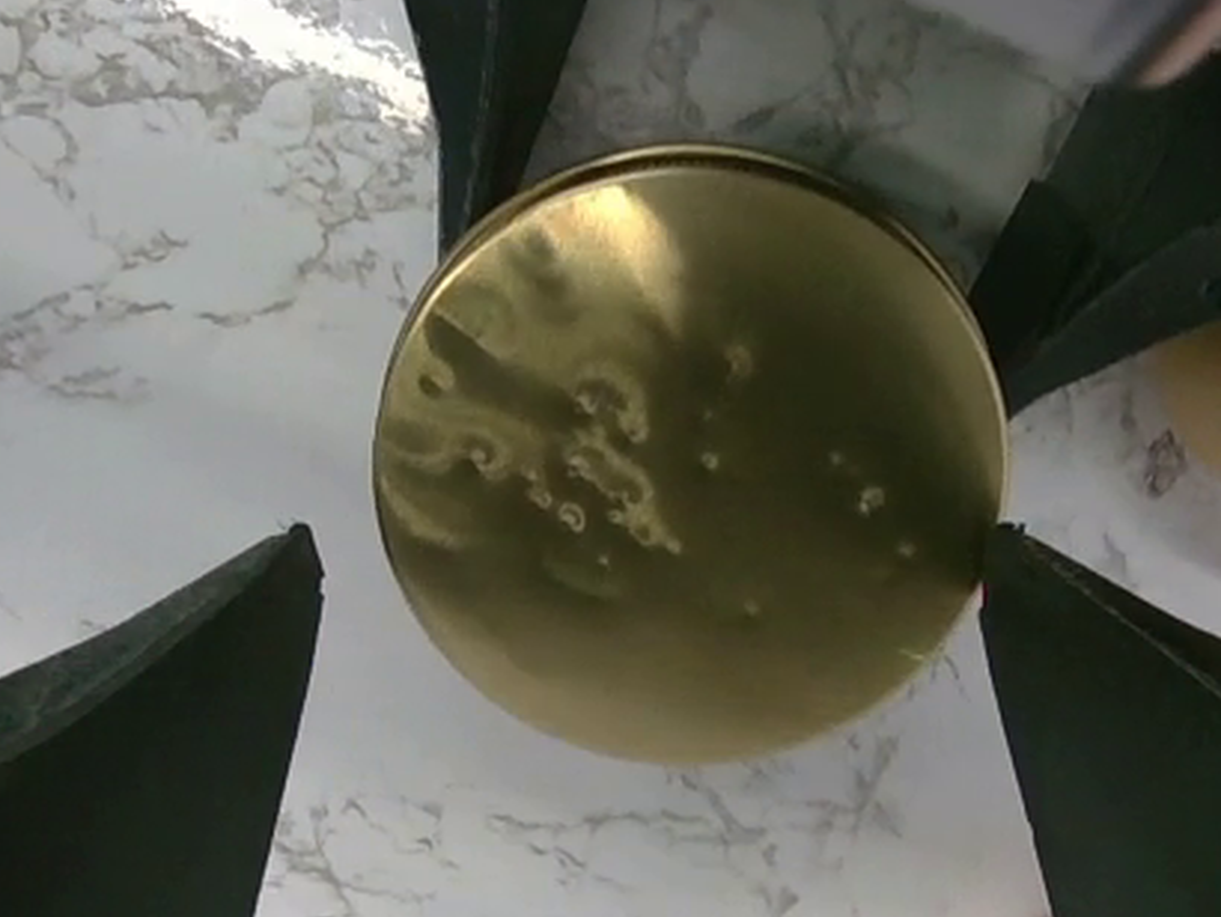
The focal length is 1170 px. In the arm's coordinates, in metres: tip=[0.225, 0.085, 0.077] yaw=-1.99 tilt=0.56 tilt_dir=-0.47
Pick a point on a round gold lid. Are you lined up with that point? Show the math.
Round gold lid: at (689, 424)
Going straight down, the gripper lands at: (646, 573)
Gap right in the picture ≈ 0.005 m
Gap up in the picture ≈ 0.020 m
Picture right, in the arm's axes = (cos(yaw), sin(yaw)) = (cos(-1.99), sin(-1.99)) = (-0.407, -0.913)
Picture up, in the arm's axes = (-sin(yaw), cos(yaw)) = (0.913, -0.407)
Move = gap right × picture right + gap up × picture up = 0.005 × (-0.407, -0.913) + 0.020 × (0.913, -0.407) = (0.016, -0.013) m
Target = tip + move = (0.225, 0.085) + (0.016, -0.013) = (0.241, 0.072) m
Distance to move = √(0.016² + (-0.013)²) = 0.021 m
Lined up (within 0.02 m)? 0.021 ≥ 0.02, so no
